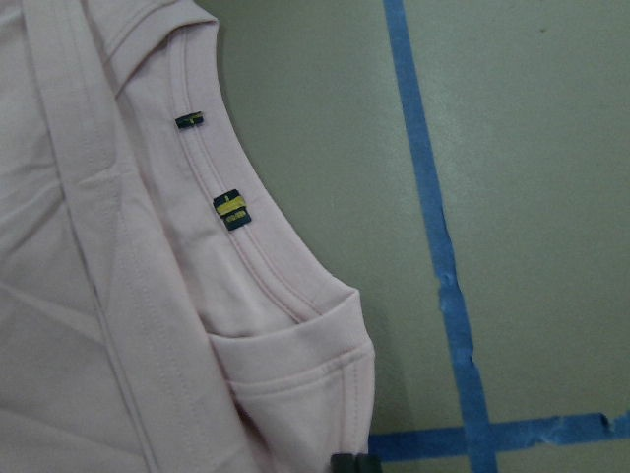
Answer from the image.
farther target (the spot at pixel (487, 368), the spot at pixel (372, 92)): The spot at pixel (372, 92).
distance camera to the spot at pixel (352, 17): 23.7 centimetres.
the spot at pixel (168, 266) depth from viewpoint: 18.8 centimetres.
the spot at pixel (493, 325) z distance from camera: 18.3 centimetres.
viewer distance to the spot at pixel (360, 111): 21.8 centimetres.
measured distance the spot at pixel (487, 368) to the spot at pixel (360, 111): 12.6 centimetres.
